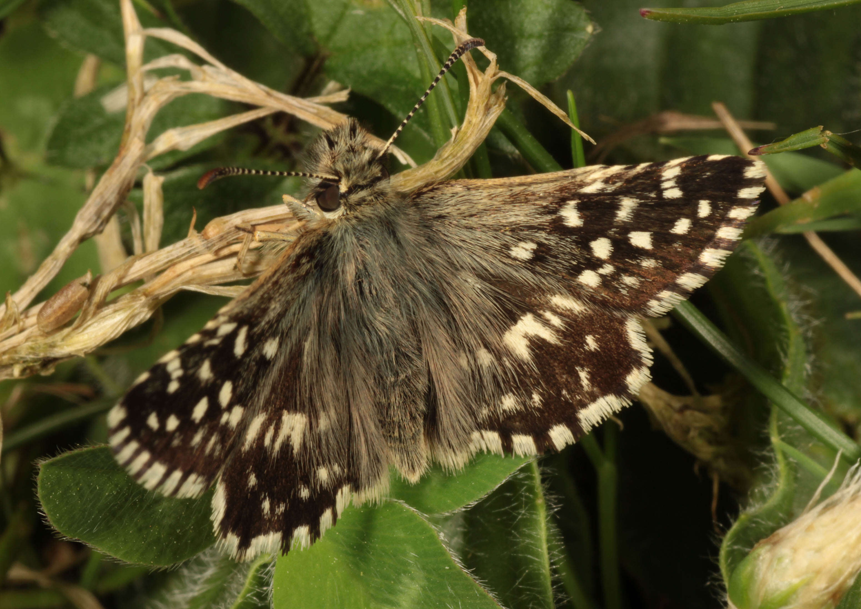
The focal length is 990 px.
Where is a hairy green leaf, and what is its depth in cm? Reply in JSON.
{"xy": [120, 511], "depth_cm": 3.5}
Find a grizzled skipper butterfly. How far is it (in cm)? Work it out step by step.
Location: (423, 328)
Endpoints: (123, 463), (764, 173)
Size in pixels = sqrt((764 - 123)**2 + (463 - 173)**2) = 704 px
Real size ~ 2.5 cm
Depth = focal length * real size / size in pixels = 990 * 2.5 / 704 = 3.5 cm
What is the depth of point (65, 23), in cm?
4.5
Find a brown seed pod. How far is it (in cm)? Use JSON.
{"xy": [65, 303], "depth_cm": 3.8}
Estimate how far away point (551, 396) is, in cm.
3.4
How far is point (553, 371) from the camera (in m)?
0.035
